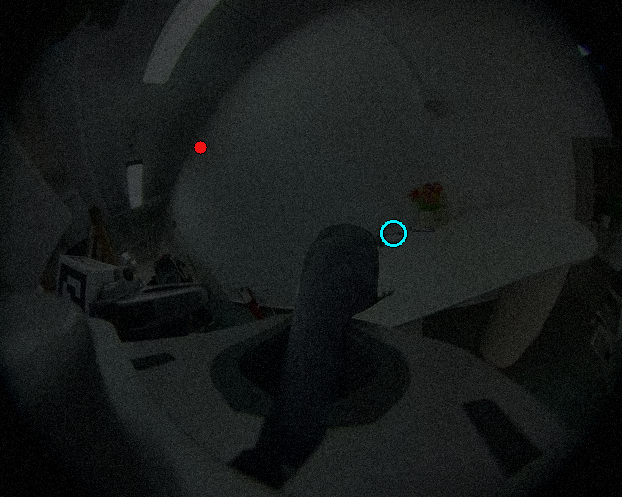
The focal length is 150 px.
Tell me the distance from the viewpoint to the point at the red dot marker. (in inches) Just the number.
44.3
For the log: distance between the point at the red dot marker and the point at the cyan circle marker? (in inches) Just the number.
73.7
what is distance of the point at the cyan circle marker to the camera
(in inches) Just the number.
26.5
